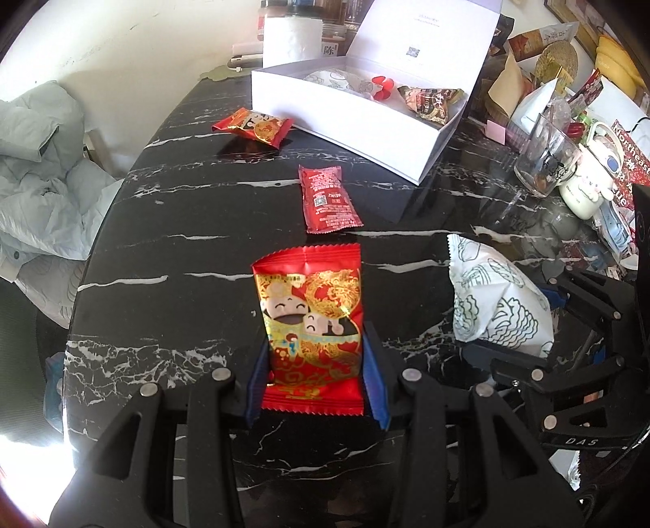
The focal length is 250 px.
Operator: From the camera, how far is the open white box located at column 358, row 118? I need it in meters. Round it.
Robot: 0.20 meters.
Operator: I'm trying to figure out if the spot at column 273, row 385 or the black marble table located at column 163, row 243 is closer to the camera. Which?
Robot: The spot at column 273, row 385.
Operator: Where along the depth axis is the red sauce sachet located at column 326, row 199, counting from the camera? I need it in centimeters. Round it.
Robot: 18 centimeters.
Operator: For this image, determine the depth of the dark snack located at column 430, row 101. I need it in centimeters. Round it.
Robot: 28 centimeters.
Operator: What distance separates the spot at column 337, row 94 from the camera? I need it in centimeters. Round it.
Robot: 20 centimeters.
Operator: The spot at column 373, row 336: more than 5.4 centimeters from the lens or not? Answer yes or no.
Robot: Yes.
